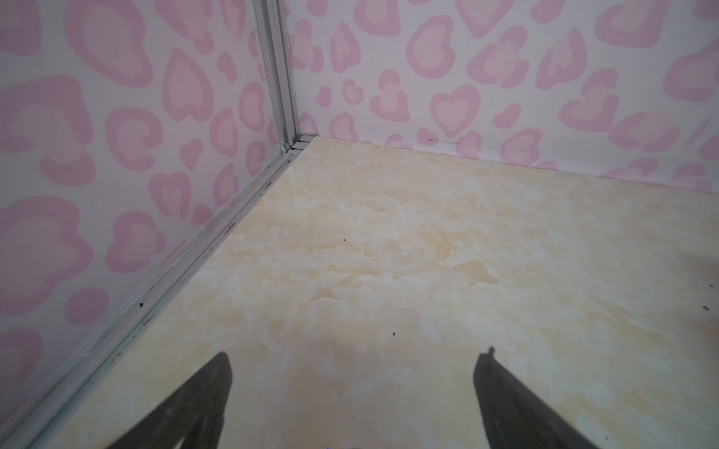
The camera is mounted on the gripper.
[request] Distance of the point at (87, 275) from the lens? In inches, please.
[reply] The depth is 9.2in.
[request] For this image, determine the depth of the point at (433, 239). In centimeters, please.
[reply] Maybe 27.7cm.
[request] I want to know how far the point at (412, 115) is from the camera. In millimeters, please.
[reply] The point at (412, 115) sits about 421mm away.
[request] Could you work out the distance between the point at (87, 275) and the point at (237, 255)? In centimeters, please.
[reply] It comes to 13.2cm.
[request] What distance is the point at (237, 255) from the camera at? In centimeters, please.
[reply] Somewhere near 26.1cm.
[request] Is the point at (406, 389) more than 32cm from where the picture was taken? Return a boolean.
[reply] False
